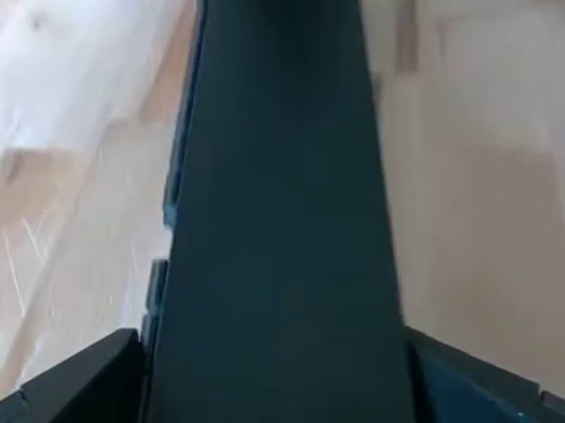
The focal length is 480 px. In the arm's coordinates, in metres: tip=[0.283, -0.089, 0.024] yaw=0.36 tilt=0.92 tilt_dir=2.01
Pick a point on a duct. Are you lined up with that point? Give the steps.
Duct: at (278, 221)
Going straight down, the gripper lands at: (258, 351)
Gap right in the image: about 0.007 m
Gap up in the image: about 0.023 m
Image right, in the arm's axes = (cos(yaw), sin(yaw)) = (cos(0.36), sin(0.36)) = (0.936, 0.352)
Image up, in the arm's axes = (-sin(yaw), cos(yaw)) = (-0.352, 0.936)
Move = gap right * image right + gap up * image up = 0.007 * (0.936, 0.352) + 0.023 * (-0.352, 0.936) = (-0.002, 0.024) m
Target = tip + move = (0.283, -0.089) + (-0.002, 0.024) = (0.281, -0.065) m
Length of the move = sqrt((-0.002)^2 + 0.024^2) = 0.024 m
Lined up (within 0.02 m)? 0.024 >= 0.02, so no
